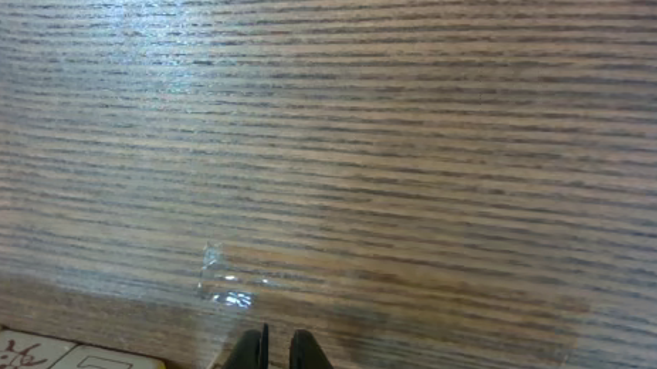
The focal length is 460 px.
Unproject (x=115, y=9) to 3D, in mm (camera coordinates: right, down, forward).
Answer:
(-52, -43, 106)

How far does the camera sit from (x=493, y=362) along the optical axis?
0.367 ft

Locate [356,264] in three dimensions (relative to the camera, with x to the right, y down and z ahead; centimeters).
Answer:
(0.6, 1.9, 11.2)

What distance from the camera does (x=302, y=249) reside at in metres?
0.113

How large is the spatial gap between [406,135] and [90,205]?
87 mm

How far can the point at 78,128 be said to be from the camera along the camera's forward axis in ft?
0.381

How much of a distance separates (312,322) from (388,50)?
0.225ft

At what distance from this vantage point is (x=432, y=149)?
0.102 metres

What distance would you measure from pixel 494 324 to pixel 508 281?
1.1cm

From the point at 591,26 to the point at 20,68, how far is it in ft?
0.438

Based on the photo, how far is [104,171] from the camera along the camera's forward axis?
0.118 m

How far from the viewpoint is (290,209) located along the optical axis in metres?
0.111

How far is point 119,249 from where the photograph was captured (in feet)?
0.406

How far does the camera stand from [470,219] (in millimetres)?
104

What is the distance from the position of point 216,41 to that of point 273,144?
2.7 centimetres

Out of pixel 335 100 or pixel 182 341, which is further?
pixel 182 341

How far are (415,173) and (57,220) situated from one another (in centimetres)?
10.0

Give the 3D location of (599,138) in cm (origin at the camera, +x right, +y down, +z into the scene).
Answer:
(5.2, -0.9, 9.5)

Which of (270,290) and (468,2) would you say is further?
(270,290)

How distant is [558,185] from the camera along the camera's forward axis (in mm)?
99

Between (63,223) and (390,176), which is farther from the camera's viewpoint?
(63,223)
